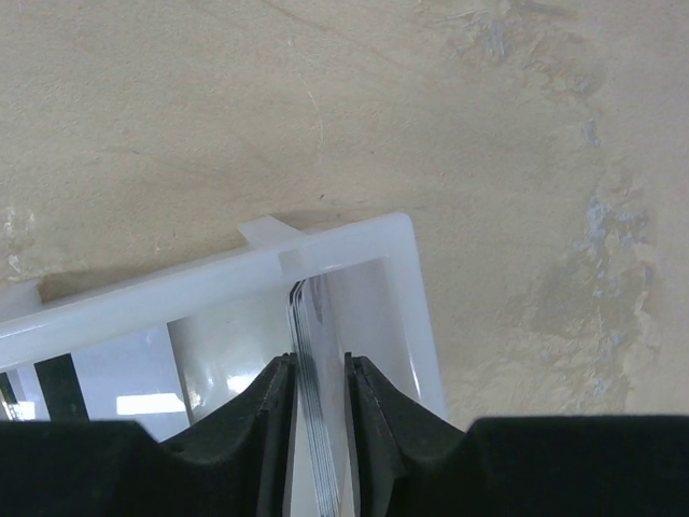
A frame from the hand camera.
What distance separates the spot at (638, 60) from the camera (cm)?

24.6 centimeters, roughly.

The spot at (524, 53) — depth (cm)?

22.4 centimeters from the camera.

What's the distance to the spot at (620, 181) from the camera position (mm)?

Around 253 millimeters.

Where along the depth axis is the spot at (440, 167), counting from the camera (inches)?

8.6 inches from the camera.

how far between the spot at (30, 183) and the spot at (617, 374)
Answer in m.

About 0.310 meters, straight-line.

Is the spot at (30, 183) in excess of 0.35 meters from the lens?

no

